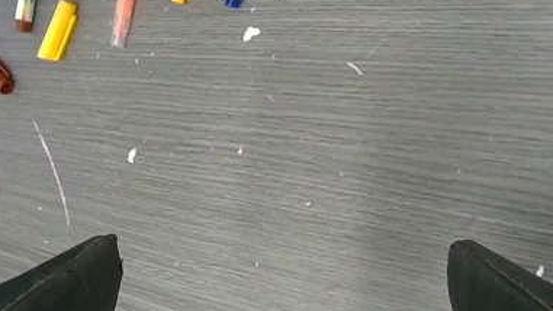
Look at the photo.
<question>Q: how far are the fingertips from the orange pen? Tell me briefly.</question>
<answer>25.2cm away.</answer>
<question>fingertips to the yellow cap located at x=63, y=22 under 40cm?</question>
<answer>Yes.</answer>
